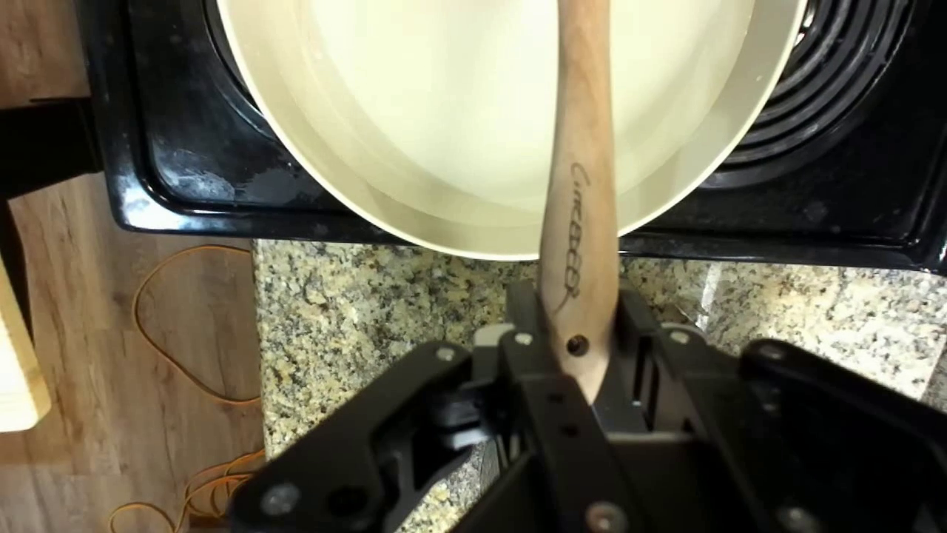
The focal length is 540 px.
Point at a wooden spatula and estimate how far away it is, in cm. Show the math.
Pixel: (580, 226)
Endpoints: (547, 201), (615, 201)
Span in pixels = 615 - 547 = 68 px
True span ≈ 2.0 cm
Distance = focal length × true span / span in pixels = 540 × 2.0 / 68 = 15.9 cm
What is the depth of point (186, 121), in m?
0.338
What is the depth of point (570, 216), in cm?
16.2
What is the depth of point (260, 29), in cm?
27.5
